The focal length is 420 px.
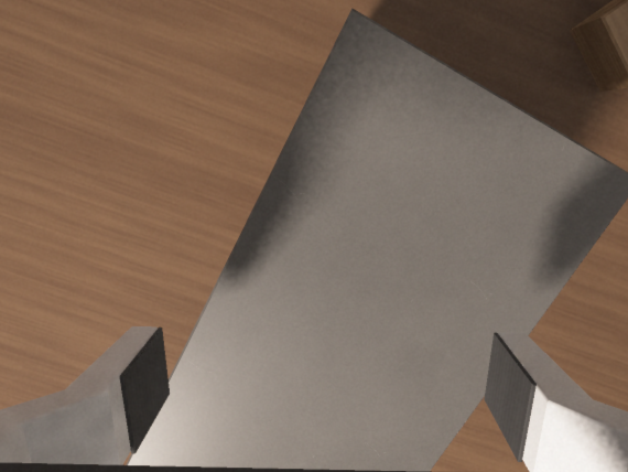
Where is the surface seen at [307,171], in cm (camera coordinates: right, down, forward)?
(-0.2, -2.1, 13.6)

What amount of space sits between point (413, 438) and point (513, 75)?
17.6cm

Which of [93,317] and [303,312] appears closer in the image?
[303,312]

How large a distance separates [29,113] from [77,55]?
4.0cm

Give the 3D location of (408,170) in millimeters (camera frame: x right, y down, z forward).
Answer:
(30, -21, 135)

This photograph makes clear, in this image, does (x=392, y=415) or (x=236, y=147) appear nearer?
(x=392, y=415)

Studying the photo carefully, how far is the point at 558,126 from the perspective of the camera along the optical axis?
0.214m

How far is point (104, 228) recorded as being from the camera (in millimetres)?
233

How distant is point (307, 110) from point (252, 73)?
0.095 meters

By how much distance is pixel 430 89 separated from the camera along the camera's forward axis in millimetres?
129

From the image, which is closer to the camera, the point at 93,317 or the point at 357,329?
the point at 357,329

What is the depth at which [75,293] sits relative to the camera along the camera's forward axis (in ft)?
0.795

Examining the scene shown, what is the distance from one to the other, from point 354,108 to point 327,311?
6.9cm

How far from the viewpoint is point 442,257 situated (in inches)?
5.59

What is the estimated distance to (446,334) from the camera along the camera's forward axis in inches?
5.85

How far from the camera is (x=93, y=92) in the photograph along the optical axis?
21.6cm

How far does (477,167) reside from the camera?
0.134 m

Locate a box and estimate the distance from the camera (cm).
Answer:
(381, 269), 14.3 cm
